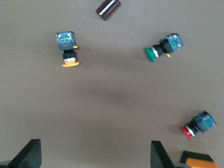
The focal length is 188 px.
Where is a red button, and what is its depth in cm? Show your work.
Pixel: (198, 125)
Opposite edges: (186, 134), (211, 116)
Span in pixels = sqrt((211 - 186)^2 + (134 - 116)^2) = 31 px
True span ≈ 7.7 cm
Depth = focal length * true span / span in pixels = 188 * 7.7 / 31 = 46.7 cm
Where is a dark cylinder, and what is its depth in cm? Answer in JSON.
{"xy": [109, 6], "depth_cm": 39.6}
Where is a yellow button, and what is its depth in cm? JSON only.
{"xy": [68, 49], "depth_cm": 41.6}
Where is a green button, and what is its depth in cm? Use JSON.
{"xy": [163, 47], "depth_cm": 41.8}
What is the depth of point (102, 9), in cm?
39.8
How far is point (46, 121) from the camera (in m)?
0.497
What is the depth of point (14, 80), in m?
0.469
